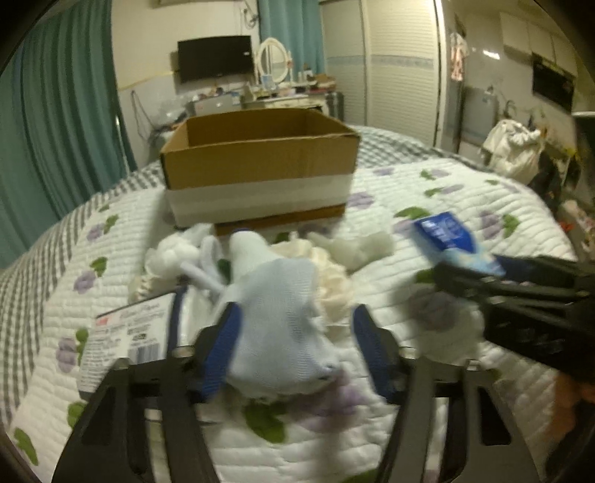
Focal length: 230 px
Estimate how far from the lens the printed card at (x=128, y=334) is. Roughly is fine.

The camera is 12 cm from the printed card at (x=128, y=334).

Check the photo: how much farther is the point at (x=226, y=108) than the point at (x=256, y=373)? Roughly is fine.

Around 140 cm deeper.

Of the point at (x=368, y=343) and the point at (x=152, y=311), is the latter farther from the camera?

yes

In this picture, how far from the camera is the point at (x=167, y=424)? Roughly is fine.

4 cm, roughly.

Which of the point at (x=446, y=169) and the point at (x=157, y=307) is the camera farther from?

Looks like the point at (x=446, y=169).

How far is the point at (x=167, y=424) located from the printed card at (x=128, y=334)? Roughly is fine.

It's about 11 cm.

